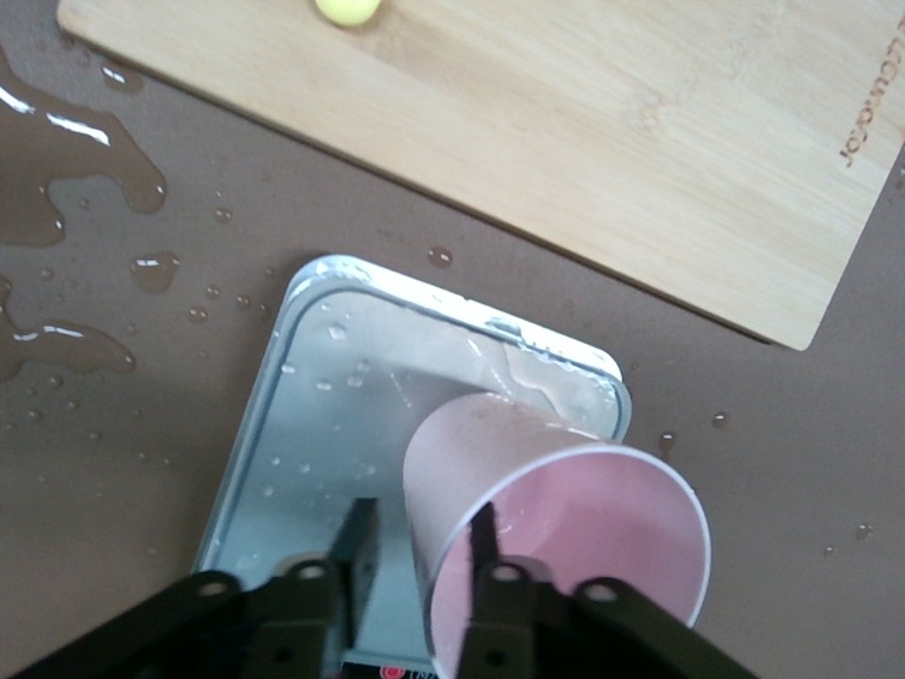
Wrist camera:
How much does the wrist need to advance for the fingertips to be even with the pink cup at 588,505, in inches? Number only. 1.0
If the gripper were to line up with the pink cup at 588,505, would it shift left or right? right
